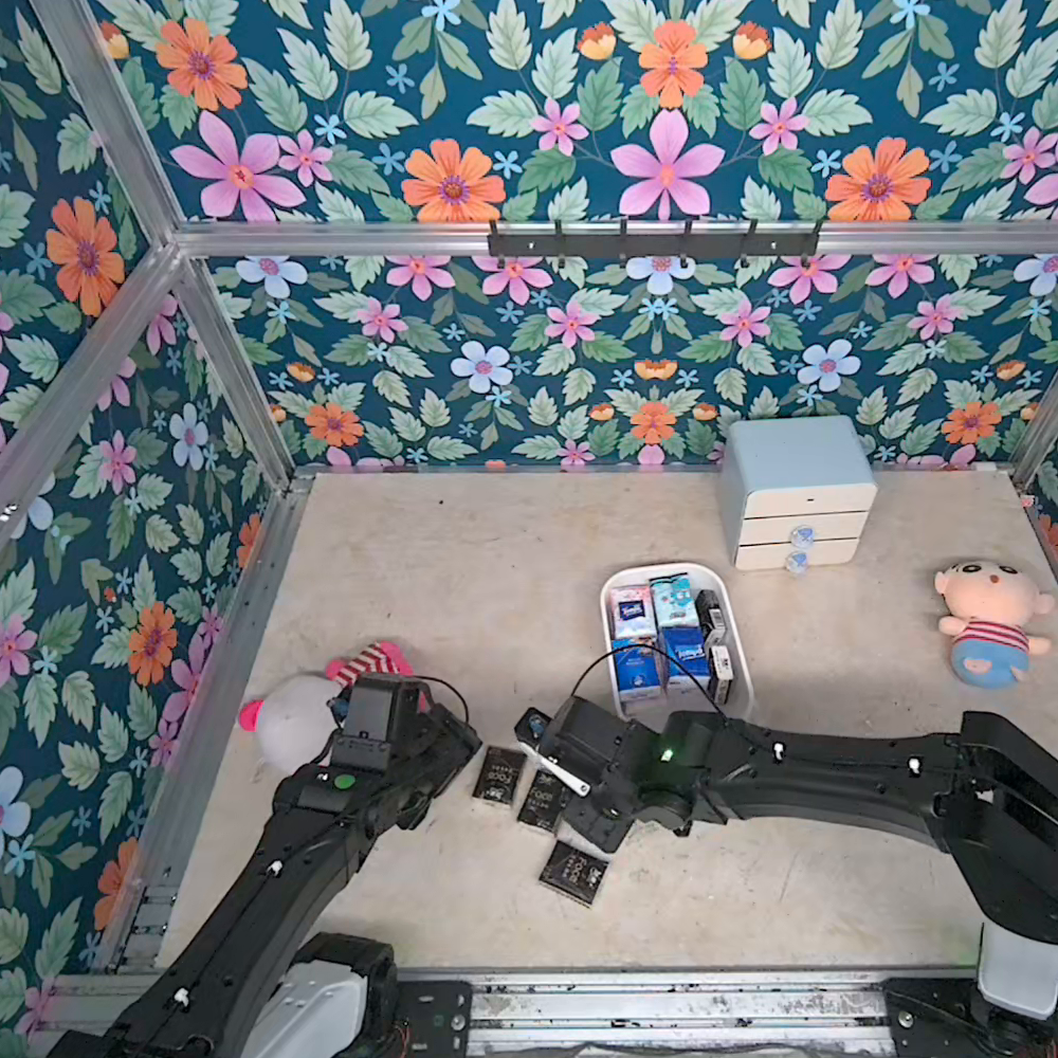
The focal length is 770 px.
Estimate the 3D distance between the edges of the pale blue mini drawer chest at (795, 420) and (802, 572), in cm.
21.0
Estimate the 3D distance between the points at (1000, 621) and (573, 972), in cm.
65.5
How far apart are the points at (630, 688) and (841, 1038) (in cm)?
40.5
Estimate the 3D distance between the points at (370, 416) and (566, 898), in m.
0.752
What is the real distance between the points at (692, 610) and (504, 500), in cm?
37.0
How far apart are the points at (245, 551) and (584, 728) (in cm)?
78.4
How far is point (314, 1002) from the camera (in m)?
0.593
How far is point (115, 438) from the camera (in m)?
0.883
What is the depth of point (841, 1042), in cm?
74.7
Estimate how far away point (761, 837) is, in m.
0.874
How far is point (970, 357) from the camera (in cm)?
110.5
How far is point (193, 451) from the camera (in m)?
1.045
